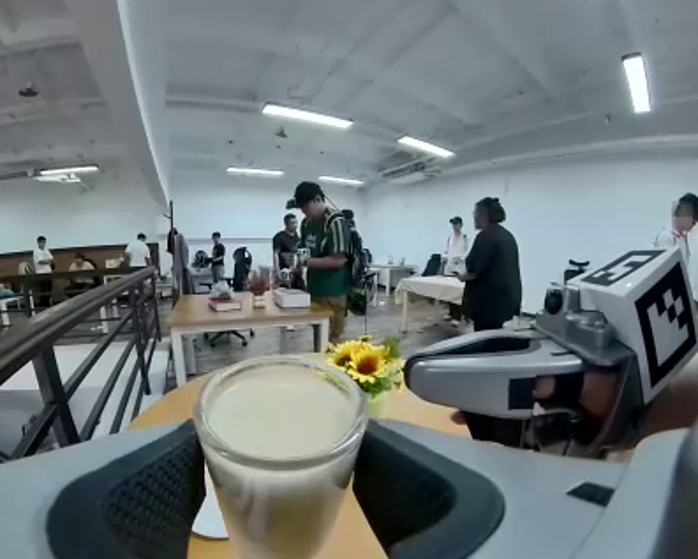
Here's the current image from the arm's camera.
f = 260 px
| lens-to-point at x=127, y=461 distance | 0.04 m |
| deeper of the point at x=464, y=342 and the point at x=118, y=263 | the point at x=118, y=263 |
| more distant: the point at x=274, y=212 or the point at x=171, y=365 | the point at x=274, y=212 |
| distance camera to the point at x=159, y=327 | 2.59 m |
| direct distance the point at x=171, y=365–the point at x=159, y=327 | 0.81 m |
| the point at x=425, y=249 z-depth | 6.57 m |
